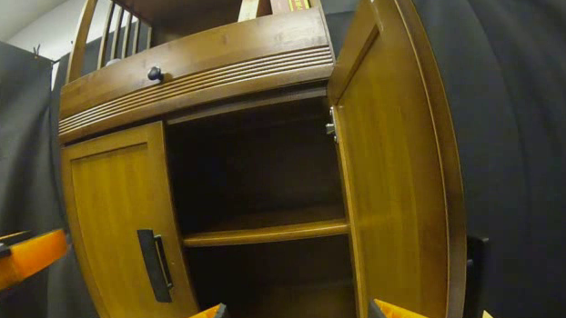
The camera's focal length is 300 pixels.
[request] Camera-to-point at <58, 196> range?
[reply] 111.3 cm
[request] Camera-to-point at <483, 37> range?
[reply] 84.8 cm
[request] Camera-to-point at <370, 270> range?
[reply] 29.6 cm
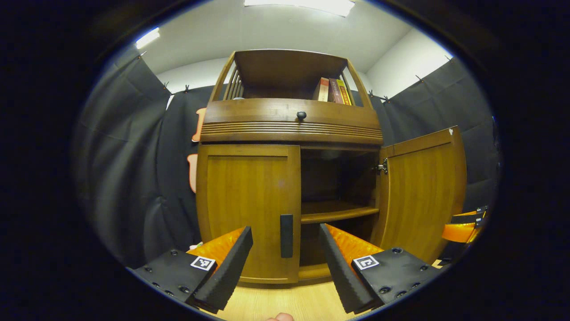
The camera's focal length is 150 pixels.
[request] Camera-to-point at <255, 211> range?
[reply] 33.5 cm
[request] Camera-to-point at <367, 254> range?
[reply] 7.1 cm
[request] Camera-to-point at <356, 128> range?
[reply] 37.5 cm
